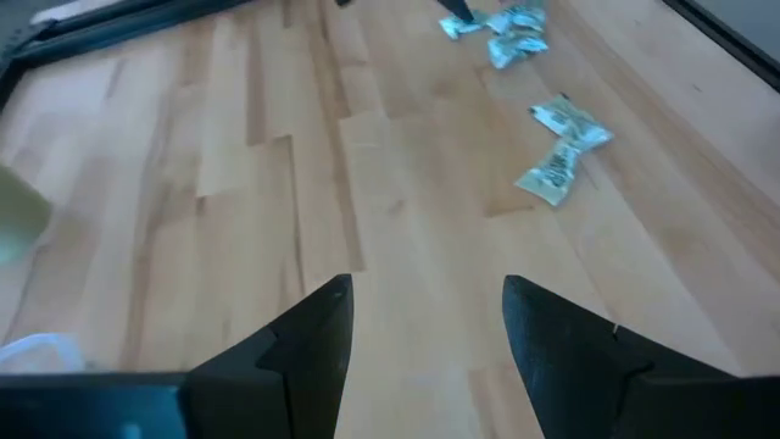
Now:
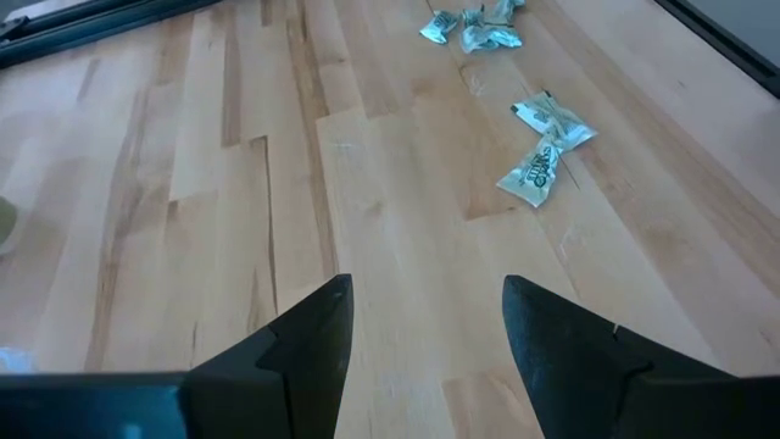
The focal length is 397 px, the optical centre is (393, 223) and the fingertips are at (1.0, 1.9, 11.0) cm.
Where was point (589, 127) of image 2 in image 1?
[605, 129]
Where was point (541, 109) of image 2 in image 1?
[559, 111]
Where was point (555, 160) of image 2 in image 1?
[572, 160]
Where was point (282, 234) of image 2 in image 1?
[308, 230]
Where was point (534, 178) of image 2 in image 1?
[552, 178]
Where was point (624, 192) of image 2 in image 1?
[640, 191]
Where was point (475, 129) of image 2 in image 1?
[495, 131]
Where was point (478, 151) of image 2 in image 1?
[497, 152]
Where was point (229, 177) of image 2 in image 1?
[255, 174]
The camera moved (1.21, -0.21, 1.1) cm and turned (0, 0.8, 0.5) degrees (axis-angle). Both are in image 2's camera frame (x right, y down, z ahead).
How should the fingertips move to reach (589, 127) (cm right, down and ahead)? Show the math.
Same point in image 1: (605, 129)
Lens distortion: small
Corrected for the turn = (605, 129) rotated by (0, -0.8, -0.5) degrees = (597, 128)
Shift in x = 597 - 589 = 8 px, too small to triangulate
Depth by eye ≈ 27.2 cm
Right of the camera = (x - centre x) · depth / focal length = (589 - 393) · 27.2 / 397 = 13.4 cm
Down from the camera = (y - centre y) · depth / focal length = (127 - 223) · 27.2 / 397 = -6.6 cm
From the fingertips = (right, down, depth) - fingertips = (13.4, -6.6, 27.2) - (1.0, 1.9, 11.0) = (12.4, -8.5, 16.2) cm
Between the fingers? no
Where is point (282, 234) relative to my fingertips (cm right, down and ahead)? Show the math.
Same point in image 1: (308, 230)
Lens distortion: small
Corrected for the turn = (308, 230) rotated by (0, -0.8, -0.5) degrees = (302, 231)
Shift in x = 302 - 282 = 20 px
Pixels from centre = 302 - 393 = -91 px
Depth = (focal length · move right - pixels from centre · move ahead) / shift = (397 · 1.21 - (-91) · 1.1) / 20 = (480.37 - (-100.1)) / 20 = 580.47 / 20 = 29.0 cm
Right of the camera = (x - centre x) · depth / focal length = (282 - 393) · 29.0 / 397 = -8.1 cm
Down from the camera = (y - centre y) · depth / focal length = (234 - 223) · 29.0 / 397 = 0.8 cm
From the fingertips = (right, down, depth) - fingertips = (-8.1, 0.8, 29.0) - (1.0, 1.9, 11.0) = (-9.1, -1.1, 18.0) cm
Between the fingers? no
